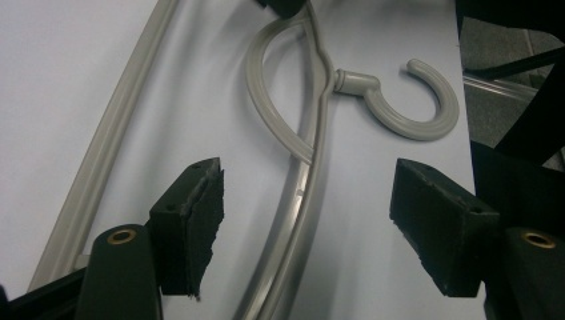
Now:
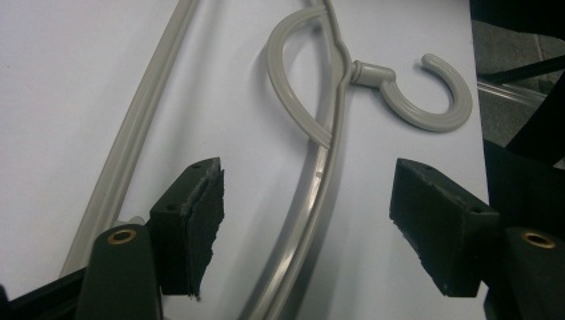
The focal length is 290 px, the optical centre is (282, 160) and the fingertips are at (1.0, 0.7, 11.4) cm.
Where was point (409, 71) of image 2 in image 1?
[394, 78]
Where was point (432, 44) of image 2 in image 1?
[417, 49]
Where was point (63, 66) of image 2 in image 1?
[35, 80]
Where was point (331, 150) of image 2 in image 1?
[312, 165]
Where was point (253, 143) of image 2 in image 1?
[233, 160]
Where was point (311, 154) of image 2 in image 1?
[293, 171]
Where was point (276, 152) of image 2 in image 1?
[258, 169]
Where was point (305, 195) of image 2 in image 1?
[287, 213]
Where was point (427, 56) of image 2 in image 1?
[412, 62]
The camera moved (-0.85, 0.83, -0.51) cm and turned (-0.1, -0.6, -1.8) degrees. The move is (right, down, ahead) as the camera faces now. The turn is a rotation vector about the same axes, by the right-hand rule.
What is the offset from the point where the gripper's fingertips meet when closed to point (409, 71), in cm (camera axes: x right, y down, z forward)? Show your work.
In image 1: (394, 78)
Lens distortion: small
Corrected for the turn = (394, 78) rotated by (0.1, 0.6, 1.8) degrees = (400, 81)
Parallax in y = 81 − 71 = 10 px
Pixels from centre = 81 − 160 = -79 px
Depth = (focal length × move down − pixels from centre × move ahead) ÷ parallax = (290 × 0.83 − (-79) × (-0.51)) ÷ 10 = (240.7 − 40.29) ÷ 10 = 200.41 ÷ 10 = 20.0 cm
Right of the camera = (x − centre x) × depth ÷ focal length = (409 − 282) × 20.0 ÷ 290 = 8.8 cm
Down from the camera = (y − centre y) × depth ÷ focal length = (71 − 160) × 20.0 ÷ 290 = -6.1 cm
From the fingertips = (right, down, depth) − fingertips = (8.8, -6.1, 20.0) − (1.0, 0.7, 11.4) = (7.8, -6.8, 8.6) cm
Would closing now pinch that exact spot? no
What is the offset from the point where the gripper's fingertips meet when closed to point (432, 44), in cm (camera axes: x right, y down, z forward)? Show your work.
In image 1: (417, 49)
Lens distortion: small
Corrected for the turn = (417, 49) rotated by (0.1, 0.6, 1.8) degrees = (424, 52)
Parallax in x = 424 − 432 = -8 px, too small to triangulate
Depth by eye ≈ 22.5 cm
Right of the camera = (x − centre x) × depth ÷ focal length = (432 − 282) × 22.5 ÷ 290 = 11.6 cm
Down from the camera = (y − centre y) × depth ÷ focal length = (44 − 160) × 22.5 ÷ 290 = -9.0 cm
From the fingertips = (right, down, depth) − fingertips = (11.6, -9.0, 22.5) − (1.0, 0.7, 11.4) = (10.6, -9.7, 11.1) cm
Would closing now pinch that exact spot? no
